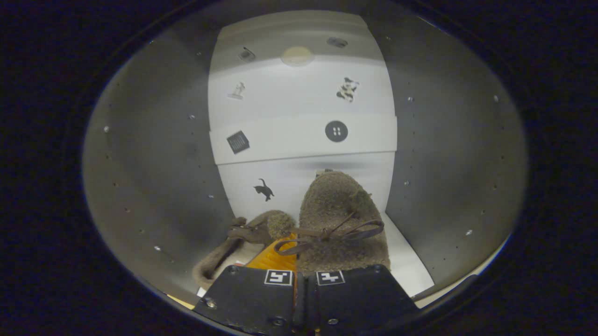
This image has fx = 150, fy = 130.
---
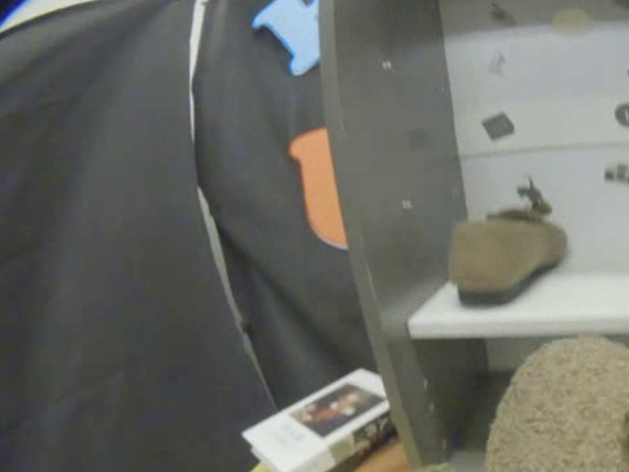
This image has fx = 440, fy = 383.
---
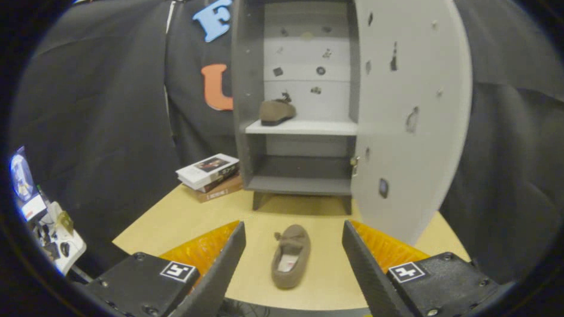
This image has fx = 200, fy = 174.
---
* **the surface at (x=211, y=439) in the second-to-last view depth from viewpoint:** 97.7 cm
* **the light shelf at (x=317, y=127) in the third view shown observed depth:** 57.8 cm
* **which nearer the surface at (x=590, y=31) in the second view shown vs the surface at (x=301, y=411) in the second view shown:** The surface at (x=590, y=31) in the second view shown
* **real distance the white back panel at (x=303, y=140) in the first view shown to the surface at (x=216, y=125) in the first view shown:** 17.7 cm
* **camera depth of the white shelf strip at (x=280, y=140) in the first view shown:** 25.6 cm
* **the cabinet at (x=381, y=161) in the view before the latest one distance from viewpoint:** 44.0 cm
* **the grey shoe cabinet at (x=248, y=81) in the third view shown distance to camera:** 58.2 cm
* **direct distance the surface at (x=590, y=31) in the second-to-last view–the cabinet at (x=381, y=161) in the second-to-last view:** 37.4 cm
